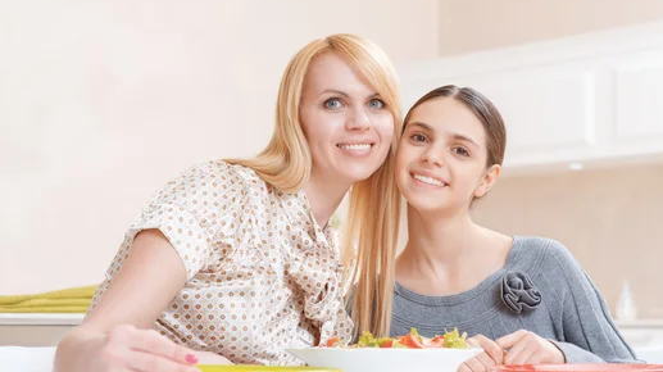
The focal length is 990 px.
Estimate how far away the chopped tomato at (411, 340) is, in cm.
121.6
